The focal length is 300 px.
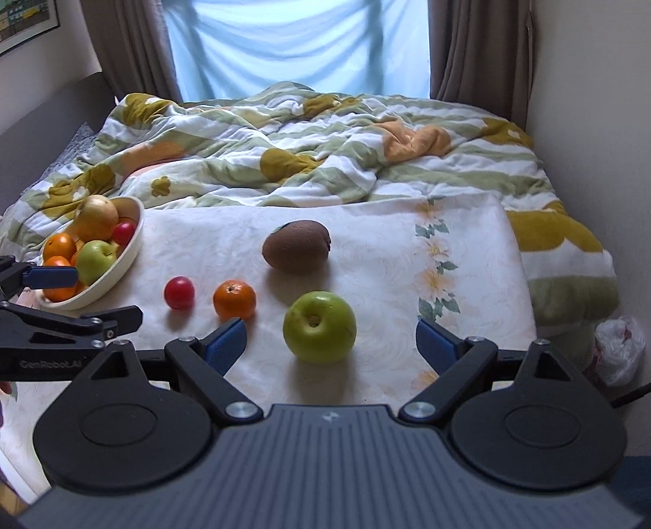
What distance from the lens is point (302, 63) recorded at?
49.82 inches

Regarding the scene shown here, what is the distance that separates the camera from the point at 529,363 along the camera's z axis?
0.069 meters

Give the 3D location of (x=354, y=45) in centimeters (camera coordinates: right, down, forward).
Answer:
(11.6, -94.6, 117.4)

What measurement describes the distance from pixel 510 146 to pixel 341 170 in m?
0.542

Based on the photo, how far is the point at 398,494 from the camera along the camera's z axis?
3.5cm

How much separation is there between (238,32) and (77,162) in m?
0.968

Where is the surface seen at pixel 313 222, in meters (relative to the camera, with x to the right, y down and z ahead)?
(-0.015, -0.025, 0.274)

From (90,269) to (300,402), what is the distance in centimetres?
25.7

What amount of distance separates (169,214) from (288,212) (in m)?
0.170

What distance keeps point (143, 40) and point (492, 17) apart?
62.35 inches

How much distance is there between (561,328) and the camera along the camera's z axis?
1.177ft

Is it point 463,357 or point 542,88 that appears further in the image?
point 542,88

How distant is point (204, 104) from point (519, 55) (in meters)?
1.396

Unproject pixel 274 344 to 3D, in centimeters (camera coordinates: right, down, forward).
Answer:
(-4.4, 7.5, 23.2)

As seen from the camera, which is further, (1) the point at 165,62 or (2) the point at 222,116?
(1) the point at 165,62

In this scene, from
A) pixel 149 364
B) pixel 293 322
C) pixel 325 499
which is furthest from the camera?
pixel 293 322

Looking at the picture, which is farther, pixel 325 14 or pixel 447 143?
pixel 325 14

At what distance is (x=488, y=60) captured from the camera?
3.120ft

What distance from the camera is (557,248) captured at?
0.376m

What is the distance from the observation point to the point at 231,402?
5.9 centimetres

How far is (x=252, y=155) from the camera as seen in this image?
29.12 inches

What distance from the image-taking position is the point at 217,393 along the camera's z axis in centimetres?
6.2

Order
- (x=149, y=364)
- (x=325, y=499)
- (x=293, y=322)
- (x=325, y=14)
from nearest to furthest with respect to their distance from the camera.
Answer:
(x=325, y=499) < (x=149, y=364) < (x=293, y=322) < (x=325, y=14)
